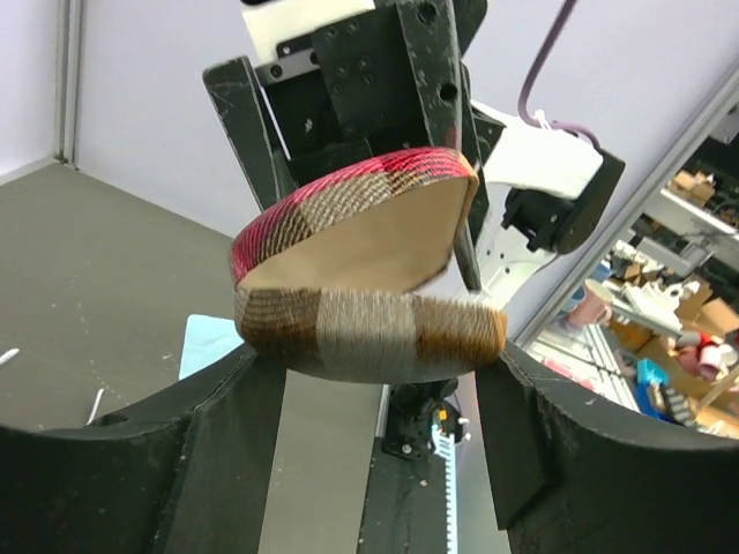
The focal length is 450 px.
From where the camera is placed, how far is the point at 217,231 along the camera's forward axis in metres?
0.915

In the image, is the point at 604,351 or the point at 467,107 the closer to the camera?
the point at 467,107

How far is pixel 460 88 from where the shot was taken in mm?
182

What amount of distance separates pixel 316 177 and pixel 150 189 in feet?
2.774

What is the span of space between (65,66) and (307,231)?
957 millimetres

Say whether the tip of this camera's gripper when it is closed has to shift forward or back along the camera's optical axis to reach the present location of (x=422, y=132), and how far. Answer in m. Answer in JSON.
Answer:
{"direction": "forward", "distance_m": 0.064}

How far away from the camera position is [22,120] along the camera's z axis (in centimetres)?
77.3

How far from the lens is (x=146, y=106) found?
33.14 inches

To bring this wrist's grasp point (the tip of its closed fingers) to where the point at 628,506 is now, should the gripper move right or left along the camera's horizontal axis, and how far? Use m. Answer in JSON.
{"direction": "right", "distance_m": 0.031}

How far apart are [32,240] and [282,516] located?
538 mm

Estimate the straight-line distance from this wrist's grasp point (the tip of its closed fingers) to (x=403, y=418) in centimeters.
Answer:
56.7

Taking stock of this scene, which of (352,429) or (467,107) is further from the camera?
(352,429)

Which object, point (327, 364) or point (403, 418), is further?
point (403, 418)

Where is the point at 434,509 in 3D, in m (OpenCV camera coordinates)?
(0.079, 0.309, 0.597)

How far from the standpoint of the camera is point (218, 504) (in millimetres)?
86

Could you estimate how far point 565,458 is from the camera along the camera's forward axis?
0.072m

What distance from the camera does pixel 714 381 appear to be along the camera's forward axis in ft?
8.825

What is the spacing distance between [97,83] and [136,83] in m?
0.080

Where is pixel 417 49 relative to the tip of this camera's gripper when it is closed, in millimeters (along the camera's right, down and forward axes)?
(16, -112, 32)

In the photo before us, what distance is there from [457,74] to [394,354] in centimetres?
13.2

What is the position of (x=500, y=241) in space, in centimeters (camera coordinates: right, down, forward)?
(15.2, -4.4, 54.9)

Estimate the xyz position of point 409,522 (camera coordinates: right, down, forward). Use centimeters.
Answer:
(4.3, 31.1, 56.9)

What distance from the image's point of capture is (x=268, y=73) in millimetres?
204

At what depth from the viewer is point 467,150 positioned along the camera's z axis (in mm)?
187

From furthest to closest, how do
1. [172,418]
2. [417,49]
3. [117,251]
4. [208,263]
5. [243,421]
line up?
1. [208,263]
2. [117,251]
3. [417,49]
4. [243,421]
5. [172,418]

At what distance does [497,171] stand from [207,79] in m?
0.261

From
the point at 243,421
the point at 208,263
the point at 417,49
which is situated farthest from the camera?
the point at 208,263
